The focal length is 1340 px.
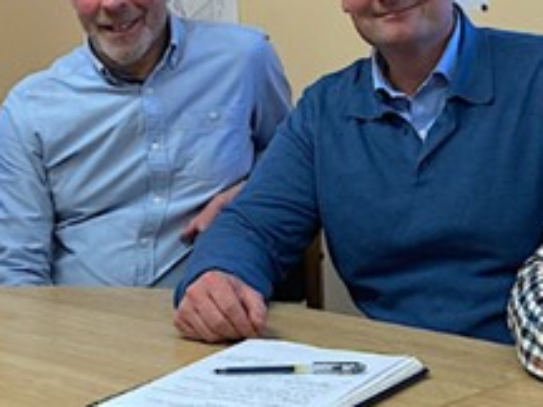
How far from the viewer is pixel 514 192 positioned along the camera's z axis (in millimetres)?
1849

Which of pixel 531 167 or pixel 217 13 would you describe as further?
pixel 217 13

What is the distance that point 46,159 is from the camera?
8.04 feet

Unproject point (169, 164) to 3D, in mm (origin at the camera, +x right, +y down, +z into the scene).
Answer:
(-181, -70, 2421)

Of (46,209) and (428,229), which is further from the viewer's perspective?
(46,209)

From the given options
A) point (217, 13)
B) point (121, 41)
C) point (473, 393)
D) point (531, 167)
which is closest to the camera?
point (473, 393)

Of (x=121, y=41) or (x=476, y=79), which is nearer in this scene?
(x=476, y=79)

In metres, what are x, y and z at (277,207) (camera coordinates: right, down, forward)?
(0.01, 0.01, 1.96)

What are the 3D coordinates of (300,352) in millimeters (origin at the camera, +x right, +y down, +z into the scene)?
(33, 167, 1507)

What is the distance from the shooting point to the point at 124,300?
1.92 metres

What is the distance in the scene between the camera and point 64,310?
186 cm

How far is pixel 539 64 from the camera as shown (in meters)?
1.91

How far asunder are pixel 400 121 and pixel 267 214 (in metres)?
0.24

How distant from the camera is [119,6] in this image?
239cm

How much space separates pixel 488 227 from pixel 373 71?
0.32m

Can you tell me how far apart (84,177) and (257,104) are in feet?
1.11

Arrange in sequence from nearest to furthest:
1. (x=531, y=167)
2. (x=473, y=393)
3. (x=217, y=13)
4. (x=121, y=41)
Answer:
1. (x=473, y=393)
2. (x=531, y=167)
3. (x=121, y=41)
4. (x=217, y=13)

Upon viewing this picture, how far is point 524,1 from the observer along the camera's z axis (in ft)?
8.08

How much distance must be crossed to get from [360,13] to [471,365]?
27.8 inches

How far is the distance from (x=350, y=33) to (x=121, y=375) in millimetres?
1425

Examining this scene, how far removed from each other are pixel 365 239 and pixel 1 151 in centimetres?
84

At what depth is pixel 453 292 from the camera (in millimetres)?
1875

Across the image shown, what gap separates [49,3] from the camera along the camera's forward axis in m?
3.41
